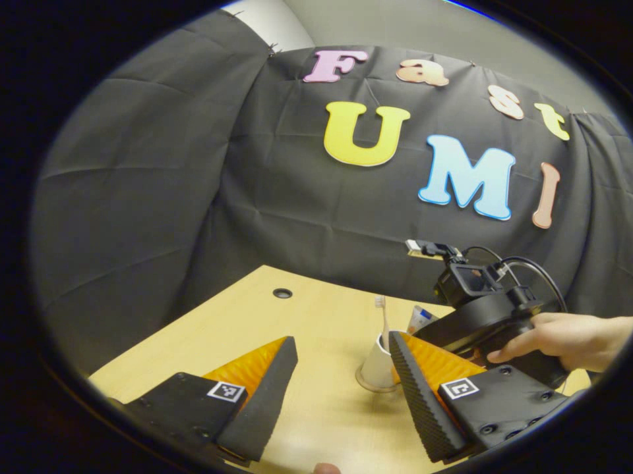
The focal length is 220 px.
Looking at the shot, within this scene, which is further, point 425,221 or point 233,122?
point 233,122

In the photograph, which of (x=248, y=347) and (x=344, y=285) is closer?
(x=248, y=347)

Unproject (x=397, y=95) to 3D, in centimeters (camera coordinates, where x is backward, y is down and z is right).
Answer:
(-72.5, -77.0, 35.0)

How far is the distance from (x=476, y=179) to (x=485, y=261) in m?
0.41

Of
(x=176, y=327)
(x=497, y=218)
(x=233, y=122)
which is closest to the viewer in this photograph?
(x=176, y=327)

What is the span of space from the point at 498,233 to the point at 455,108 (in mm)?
702

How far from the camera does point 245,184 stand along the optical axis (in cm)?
98.0

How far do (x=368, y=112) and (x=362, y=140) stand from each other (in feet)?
0.57

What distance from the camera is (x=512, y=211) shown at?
628mm

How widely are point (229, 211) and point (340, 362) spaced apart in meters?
0.93

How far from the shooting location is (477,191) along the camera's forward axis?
683 mm

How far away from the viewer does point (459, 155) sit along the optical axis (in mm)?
684

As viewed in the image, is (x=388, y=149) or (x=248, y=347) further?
(x=388, y=149)

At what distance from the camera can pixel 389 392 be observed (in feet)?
0.95

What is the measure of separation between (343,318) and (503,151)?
1058mm

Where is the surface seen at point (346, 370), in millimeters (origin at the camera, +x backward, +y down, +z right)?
(-362, 324, 54)

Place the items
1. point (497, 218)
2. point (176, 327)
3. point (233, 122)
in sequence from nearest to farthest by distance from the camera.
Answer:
1. point (176, 327)
2. point (497, 218)
3. point (233, 122)

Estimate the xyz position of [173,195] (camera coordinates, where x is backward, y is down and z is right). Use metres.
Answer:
(-0.797, -0.217, -0.665)

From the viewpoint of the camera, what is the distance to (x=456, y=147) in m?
0.68

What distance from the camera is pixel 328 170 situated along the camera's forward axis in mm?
860

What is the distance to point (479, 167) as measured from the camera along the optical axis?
2.163ft

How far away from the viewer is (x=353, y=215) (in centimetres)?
85.4

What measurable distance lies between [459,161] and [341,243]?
660 mm
